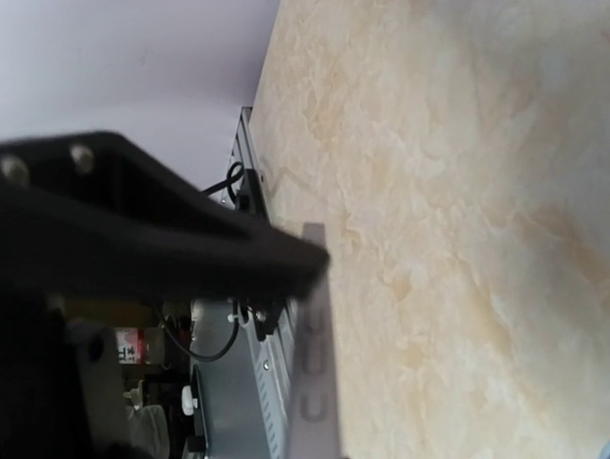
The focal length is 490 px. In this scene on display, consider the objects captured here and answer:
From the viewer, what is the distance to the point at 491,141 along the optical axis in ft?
0.65

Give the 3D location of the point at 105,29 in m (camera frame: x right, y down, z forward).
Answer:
(-0.232, -0.233, 0.528)

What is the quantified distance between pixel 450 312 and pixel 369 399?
9.5 cm

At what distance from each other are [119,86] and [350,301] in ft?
1.47

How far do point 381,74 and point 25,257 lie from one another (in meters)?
0.25

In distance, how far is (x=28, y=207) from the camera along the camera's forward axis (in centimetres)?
7.6

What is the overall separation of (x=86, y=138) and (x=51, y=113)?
1.917ft

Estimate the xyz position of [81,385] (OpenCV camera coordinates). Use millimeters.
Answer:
(-65, 46, 133)

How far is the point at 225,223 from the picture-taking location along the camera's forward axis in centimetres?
9.7

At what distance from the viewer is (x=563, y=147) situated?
160mm

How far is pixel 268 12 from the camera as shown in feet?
1.81

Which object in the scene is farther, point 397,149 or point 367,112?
point 367,112

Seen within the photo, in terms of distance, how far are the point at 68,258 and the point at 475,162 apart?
0.17 meters

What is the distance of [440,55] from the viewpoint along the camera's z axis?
233 millimetres

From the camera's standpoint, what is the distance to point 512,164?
185mm

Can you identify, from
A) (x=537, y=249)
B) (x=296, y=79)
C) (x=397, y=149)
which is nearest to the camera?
(x=537, y=249)

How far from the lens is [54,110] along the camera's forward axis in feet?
1.97

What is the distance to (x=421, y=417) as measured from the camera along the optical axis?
0.23 metres

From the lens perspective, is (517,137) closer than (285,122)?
Yes

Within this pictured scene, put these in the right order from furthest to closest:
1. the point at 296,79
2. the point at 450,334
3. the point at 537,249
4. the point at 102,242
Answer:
the point at 296,79
the point at 450,334
the point at 537,249
the point at 102,242

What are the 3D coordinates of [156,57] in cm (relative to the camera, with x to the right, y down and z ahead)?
(-18.2, -21.1, 57.2)

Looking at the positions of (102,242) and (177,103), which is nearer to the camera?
(102,242)

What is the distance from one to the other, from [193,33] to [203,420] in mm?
588
